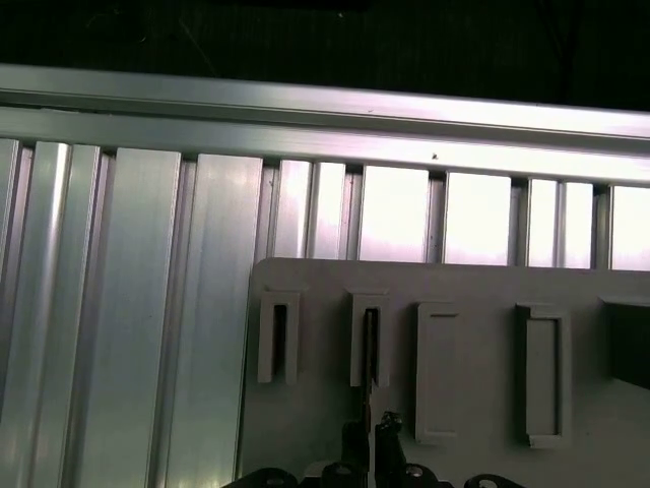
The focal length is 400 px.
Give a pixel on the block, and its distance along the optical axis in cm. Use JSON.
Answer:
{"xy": [438, 376], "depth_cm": 17.1}

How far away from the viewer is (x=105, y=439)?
17.9cm

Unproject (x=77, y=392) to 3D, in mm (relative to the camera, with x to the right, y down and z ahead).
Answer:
(-112, 65, 180)

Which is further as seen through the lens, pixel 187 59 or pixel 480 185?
pixel 187 59

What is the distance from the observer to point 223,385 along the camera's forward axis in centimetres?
18.1

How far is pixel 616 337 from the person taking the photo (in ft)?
0.569

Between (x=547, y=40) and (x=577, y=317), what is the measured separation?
3.435 ft

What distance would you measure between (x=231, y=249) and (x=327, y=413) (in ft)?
0.278

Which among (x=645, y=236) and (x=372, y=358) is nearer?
(x=372, y=358)

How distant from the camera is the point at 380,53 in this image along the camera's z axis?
3.169ft

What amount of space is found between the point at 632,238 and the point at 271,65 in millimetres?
925

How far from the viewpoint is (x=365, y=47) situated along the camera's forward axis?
3.168 ft

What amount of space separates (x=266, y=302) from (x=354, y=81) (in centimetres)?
91.0

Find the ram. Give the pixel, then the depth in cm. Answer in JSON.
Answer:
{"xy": [371, 341], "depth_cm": 16.1}

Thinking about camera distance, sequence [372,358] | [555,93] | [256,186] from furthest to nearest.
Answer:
[555,93], [256,186], [372,358]

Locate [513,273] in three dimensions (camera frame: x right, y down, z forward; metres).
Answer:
(0.085, 0.012, 0.180)

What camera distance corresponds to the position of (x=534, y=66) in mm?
973

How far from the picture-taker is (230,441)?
18.1 centimetres

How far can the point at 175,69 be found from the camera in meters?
0.958
